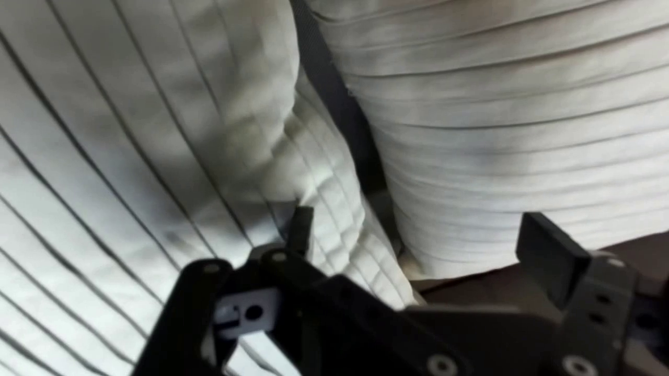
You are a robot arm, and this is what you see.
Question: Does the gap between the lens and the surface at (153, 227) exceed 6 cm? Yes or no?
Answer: yes

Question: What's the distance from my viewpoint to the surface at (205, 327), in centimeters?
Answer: Roughly 8.7 cm from the viewpoint.

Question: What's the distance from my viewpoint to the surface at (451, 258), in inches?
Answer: It's roughly 9.5 in from the lens.

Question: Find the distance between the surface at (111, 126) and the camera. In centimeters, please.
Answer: The surface at (111, 126) sits about 11.5 cm away.

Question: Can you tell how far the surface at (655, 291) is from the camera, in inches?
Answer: 4.3 in, roughly.

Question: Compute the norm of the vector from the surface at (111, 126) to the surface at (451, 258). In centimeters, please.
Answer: Somewhere around 19.8 cm.

